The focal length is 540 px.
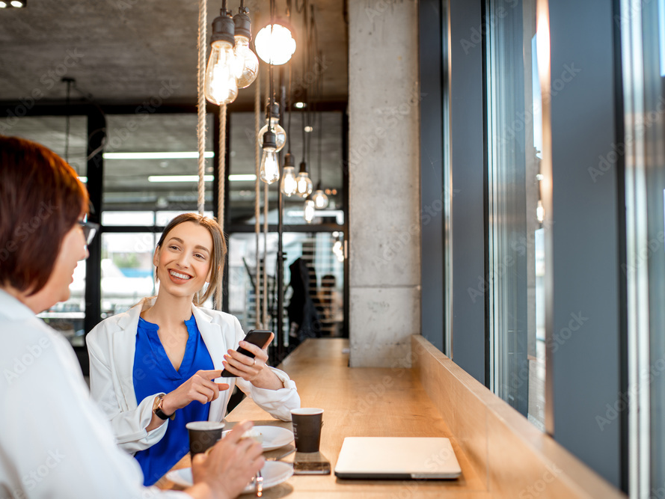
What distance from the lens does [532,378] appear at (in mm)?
1698

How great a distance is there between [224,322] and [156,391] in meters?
0.35

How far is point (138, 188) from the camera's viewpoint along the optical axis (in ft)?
25.9

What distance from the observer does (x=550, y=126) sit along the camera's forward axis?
3.41ft

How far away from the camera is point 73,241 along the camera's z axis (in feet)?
3.16

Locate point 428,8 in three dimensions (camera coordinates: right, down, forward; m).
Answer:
(0.54, -1.36, 3.09)

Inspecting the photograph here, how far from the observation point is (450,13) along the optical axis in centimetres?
225

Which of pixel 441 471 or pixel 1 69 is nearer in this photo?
pixel 441 471

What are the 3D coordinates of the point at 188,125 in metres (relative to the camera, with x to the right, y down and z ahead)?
(-1.86, -1.61, 7.04)

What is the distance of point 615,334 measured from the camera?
105cm

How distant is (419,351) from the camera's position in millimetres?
2628

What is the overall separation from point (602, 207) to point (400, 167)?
6.81 ft

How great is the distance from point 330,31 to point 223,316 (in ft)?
12.0

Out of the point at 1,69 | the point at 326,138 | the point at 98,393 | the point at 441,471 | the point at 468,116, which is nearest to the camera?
the point at 441,471

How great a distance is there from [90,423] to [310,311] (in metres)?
5.11

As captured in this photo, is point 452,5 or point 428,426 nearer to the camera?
point 428,426

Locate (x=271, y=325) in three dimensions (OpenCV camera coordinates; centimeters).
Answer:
(-72, 91, 651)

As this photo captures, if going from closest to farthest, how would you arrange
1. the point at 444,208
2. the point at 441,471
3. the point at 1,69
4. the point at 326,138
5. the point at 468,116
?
the point at 441,471 < the point at 468,116 < the point at 444,208 < the point at 1,69 < the point at 326,138

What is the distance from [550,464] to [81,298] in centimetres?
722

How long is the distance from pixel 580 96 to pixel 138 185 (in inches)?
299

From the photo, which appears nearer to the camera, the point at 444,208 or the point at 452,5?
the point at 452,5

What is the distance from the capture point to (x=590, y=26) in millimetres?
1068

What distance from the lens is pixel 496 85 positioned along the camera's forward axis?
2279 mm
